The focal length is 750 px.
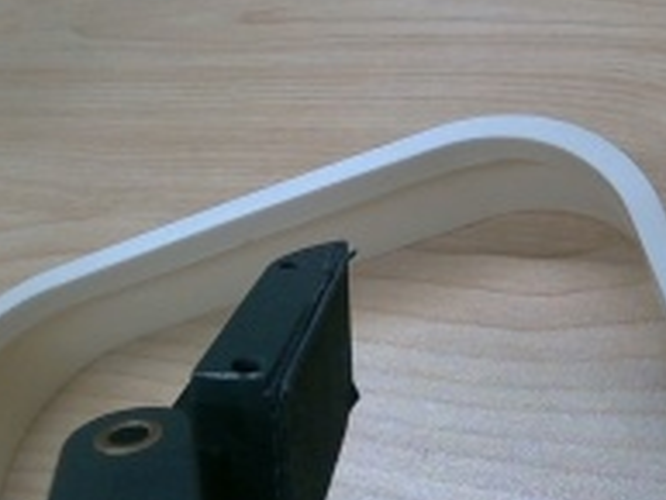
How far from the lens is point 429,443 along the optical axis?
15.6cm

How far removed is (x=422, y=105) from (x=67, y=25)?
0.19 m

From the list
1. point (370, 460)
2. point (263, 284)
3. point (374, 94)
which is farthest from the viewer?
point (374, 94)

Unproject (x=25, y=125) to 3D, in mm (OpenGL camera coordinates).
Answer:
(-113, 47, -304)

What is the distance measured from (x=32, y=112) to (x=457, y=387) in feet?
0.72

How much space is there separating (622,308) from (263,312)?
0.10 meters

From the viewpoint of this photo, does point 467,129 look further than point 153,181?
No

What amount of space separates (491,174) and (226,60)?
138 mm

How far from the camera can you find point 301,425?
7.7cm

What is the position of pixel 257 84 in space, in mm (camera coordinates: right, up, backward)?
(-24, 55, -256)

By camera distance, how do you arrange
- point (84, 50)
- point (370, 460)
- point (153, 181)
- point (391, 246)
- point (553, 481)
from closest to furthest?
1. point (553, 481)
2. point (370, 460)
3. point (391, 246)
4. point (153, 181)
5. point (84, 50)

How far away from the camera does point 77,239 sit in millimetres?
250

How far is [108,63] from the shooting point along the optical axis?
306 millimetres

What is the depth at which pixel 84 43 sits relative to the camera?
324mm

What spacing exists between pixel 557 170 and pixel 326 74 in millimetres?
109

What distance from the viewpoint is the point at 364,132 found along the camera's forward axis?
0.721 ft

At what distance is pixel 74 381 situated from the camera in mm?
215

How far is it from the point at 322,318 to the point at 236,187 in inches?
5.91

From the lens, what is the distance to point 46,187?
0.898 ft

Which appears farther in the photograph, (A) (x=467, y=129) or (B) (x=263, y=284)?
(A) (x=467, y=129)

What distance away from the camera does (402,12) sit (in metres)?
0.24

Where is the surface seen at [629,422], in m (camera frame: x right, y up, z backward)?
(0.057, -0.034, -0.138)

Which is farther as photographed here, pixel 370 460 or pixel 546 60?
pixel 546 60
